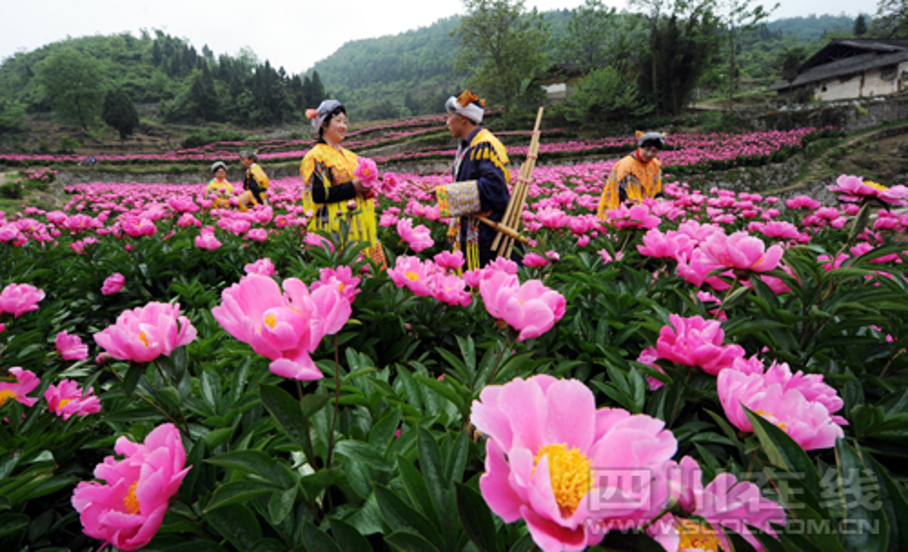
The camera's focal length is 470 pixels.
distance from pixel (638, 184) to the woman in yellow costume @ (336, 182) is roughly 248 cm
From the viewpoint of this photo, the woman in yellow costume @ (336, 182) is 307 cm away.
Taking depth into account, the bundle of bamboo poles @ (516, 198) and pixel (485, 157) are 33 cm apart.
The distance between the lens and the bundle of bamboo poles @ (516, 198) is 293 cm.
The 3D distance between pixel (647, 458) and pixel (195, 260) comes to 272 cm.
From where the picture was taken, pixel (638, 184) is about 398 cm away.
